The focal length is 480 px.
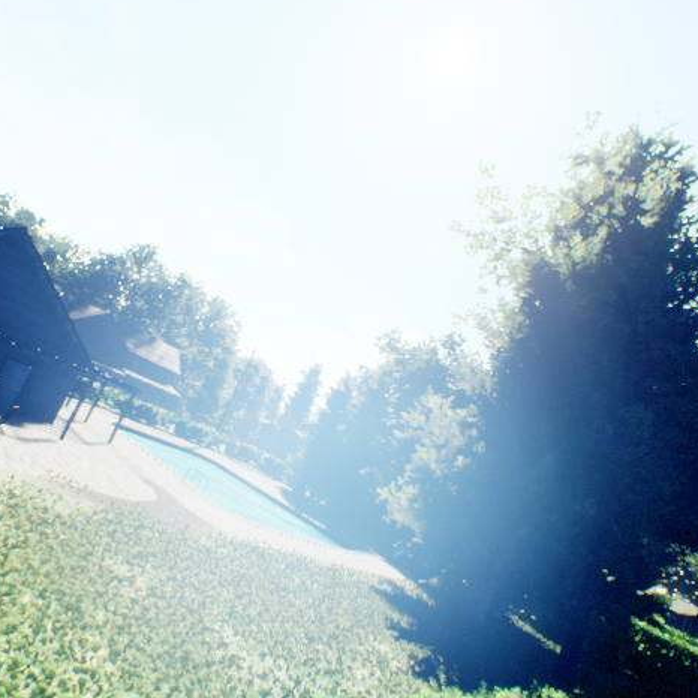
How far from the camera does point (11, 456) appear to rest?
46.3ft

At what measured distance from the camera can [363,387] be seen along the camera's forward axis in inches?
1709

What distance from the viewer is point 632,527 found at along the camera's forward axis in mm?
20582

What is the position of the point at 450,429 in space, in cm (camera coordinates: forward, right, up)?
(2214, 450, -371)

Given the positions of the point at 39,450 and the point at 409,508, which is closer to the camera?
the point at 39,450

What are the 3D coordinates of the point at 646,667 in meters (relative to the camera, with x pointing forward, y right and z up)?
(25.99, 15.38, -16.70)

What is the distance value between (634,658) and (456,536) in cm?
1667

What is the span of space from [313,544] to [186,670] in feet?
52.1

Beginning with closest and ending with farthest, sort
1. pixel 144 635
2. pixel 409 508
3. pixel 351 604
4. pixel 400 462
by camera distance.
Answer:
pixel 144 635
pixel 351 604
pixel 409 508
pixel 400 462

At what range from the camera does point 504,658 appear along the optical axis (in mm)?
17355

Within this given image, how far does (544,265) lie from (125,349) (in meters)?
71.9

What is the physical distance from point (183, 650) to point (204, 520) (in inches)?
399

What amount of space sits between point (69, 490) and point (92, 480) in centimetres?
235

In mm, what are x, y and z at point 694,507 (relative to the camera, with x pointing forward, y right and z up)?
(36776, 24797, -11588)

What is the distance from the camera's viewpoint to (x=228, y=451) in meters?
50.5

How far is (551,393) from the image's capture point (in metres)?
20.6

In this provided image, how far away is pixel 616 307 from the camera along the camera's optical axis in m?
18.7

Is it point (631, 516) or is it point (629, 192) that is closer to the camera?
point (629, 192)

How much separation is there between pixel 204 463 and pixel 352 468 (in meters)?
12.6

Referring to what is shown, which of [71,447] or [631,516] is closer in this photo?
[71,447]

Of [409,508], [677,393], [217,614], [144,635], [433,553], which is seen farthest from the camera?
[409,508]

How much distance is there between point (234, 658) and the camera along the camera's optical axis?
827 cm

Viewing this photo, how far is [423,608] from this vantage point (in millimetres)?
19307
